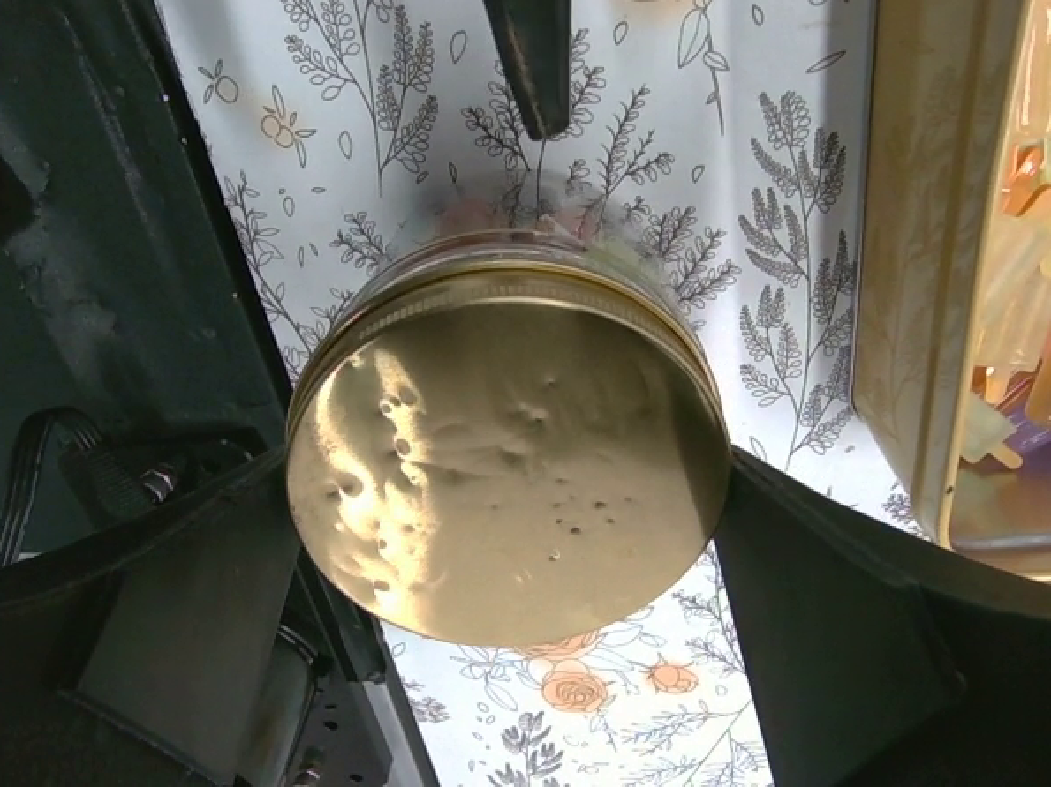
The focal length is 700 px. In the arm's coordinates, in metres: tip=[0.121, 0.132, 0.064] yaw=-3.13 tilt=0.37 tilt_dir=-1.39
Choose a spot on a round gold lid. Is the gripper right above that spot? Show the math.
Round gold lid: pixel (507, 470)
Where the gripper would land: (508, 460)
Error right in the picture ≈ 0.001 m
Error up in the picture ≈ 0.015 m
Picture right, in the arm's axes = (cos(yaw), sin(yaw)) = (cos(-3.13), sin(-3.13)) = (-1.000, -0.012)
Picture up, in the arm's axes = (-sin(yaw), cos(yaw)) = (0.012, -1.000)
Move = error right · picture right + error up · picture up = 0.001 · (-1.000, -0.012) + 0.015 · (0.012, -1.000) = (-0.001, -0.015) m
New position = tip + move = (0.121, 0.132) + (-0.001, -0.015) = (0.120, 0.117) m
Distance to move = √((-0.001)² + (-0.015)²) = 0.015 m
Lined up (within 0.02 m)? 0.015 < 0.02, so yes
